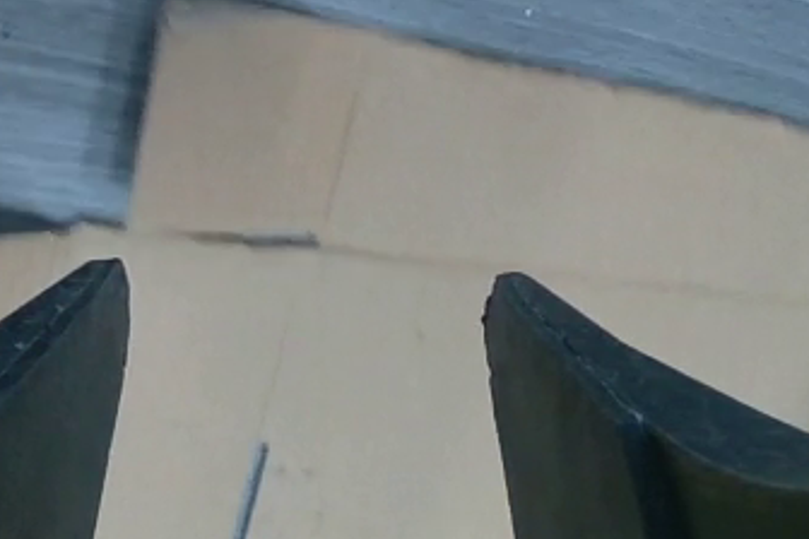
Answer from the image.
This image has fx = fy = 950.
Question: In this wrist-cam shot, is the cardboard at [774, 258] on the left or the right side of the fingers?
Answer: Right.

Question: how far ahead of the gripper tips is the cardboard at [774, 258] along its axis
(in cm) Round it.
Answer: About 10 cm.

